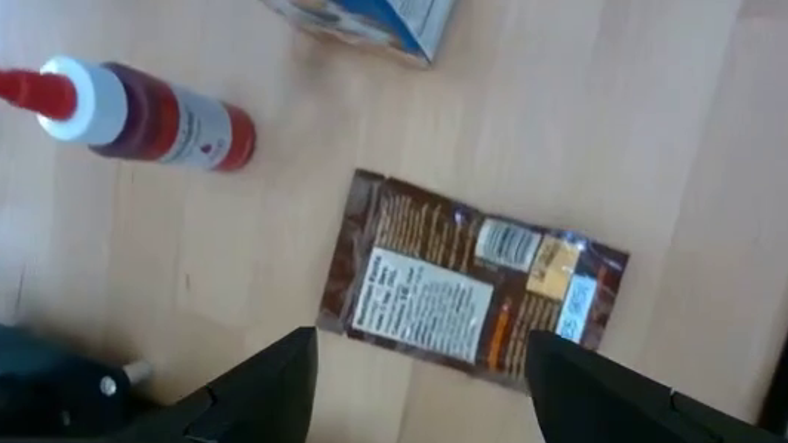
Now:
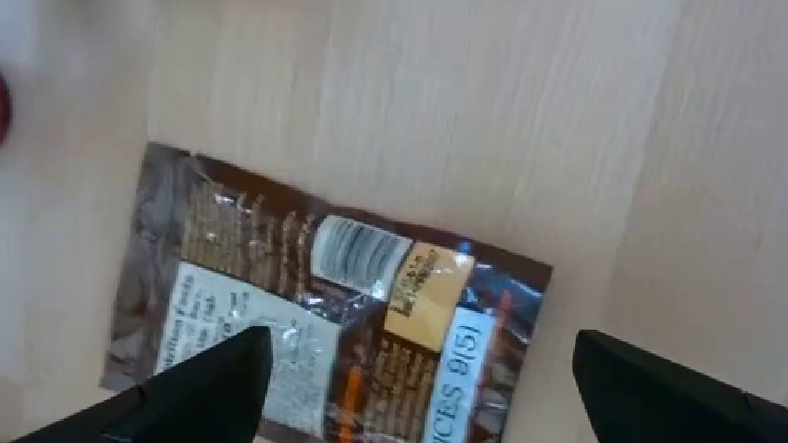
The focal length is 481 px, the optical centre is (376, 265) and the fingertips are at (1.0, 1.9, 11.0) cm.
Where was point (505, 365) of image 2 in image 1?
[602, 308]
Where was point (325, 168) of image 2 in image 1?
[477, 190]
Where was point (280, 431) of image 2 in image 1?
[440, 359]
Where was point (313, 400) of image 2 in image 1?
[471, 333]
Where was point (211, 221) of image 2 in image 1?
[399, 221]
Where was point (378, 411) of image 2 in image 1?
[519, 337]
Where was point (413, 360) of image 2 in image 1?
[545, 306]
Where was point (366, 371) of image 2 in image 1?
[512, 313]
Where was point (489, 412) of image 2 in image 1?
[591, 336]
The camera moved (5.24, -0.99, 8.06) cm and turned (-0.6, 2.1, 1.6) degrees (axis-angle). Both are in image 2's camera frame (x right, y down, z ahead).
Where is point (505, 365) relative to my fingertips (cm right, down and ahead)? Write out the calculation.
Match in image 1: (602, 308)
Lens distortion: small
Without the rotation = (602, 308) rotated by (0.6, -2.1, -1.6) degrees = (582, 296)
Shift in x = 582 - 505 = 77 px
Pixels from centre = 582 - 376 = 206 px
Depth = (focal length * move right - pixels from centre * move ahead) / shift = (481 * 5.24 - 206 * 8.06) / 77 = (2520.44 - 1660.36) / 77 = 860.08 / 77 = 11.2 cm
Right of the camera = (x - centre x) * depth / focal length = (505 - 376) * 11.2 / 481 = 3.0 cm
Down from the camera = (y - centre y) * depth / focal length = (365 - 265) * 11.2 / 481 = 2.3 cm
Offset = (right, down, depth) - fingertips = (3.0, 2.3, 11.2) - (1.0, 1.9, 11.0) = (2.0, 0.4, 0.2) cm
Between the fingers? maybe
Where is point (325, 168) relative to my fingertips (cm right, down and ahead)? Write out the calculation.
Match in image 1: (477, 190)
Lens distortion: small
Without the rotation = (477, 190) rotated by (0.6, -2.1, -1.6) degrees = (457, 183)
Shift in x = 457 - 325 = 132 px
Pixels from centre = 457 - 376 = 81 px
Depth = (focal length * move right - pixels from centre * move ahead) / shift = (481 * 5.24 - 81 * 8.06) / 132 = (2520.44 - 652.86) / 132 = 1867.58 / 132 = 14.1 cm
Right of the camera = (x - centre x) * depth / focal length = (325 - 376) * 14.1 / 481 = -1.5 cm
Down from the camera = (y - centre y) * depth / focal length = (168 - 265) * 14.1 / 481 = -2.8 cm
Offset = (right, down, depth) - fingertips = (-1.5, -2.8, 14.1) - (1.0, 1.9, 11.0) = (-2.5, -4.7, 3.1) cm
Between the fingers? no
